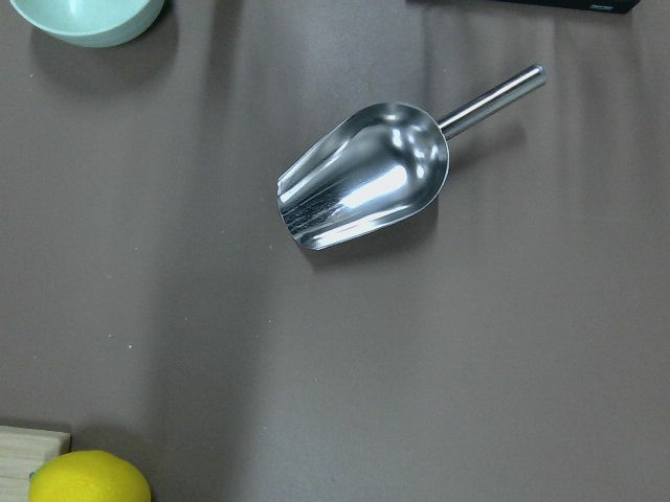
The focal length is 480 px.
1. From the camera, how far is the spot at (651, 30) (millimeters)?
447 millimeters
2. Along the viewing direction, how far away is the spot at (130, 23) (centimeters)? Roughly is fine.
39 centimeters
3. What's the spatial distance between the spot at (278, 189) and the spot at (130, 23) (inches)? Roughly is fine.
7 inches
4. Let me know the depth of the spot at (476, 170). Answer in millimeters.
427 millimeters
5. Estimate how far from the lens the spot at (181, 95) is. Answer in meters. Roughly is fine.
0.43 meters
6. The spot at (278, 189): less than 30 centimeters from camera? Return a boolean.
false
